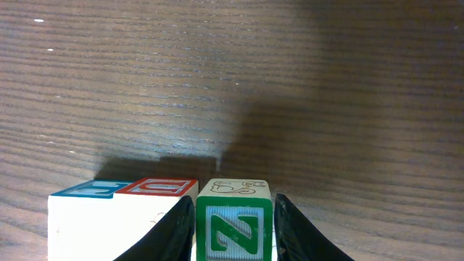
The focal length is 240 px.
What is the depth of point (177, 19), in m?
0.123
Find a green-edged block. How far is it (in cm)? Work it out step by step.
Pixel: (234, 204)
Opposite edges: (196, 220), (272, 220)
Span in pixels = 272 - 196 = 76 px
Actual span ≈ 2.7 cm
Distance from the camera = focal length × actual span / span in pixels = 240 × 2.7 / 76 = 8.5 cm
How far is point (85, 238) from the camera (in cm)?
9.7
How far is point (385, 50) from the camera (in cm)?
11.3
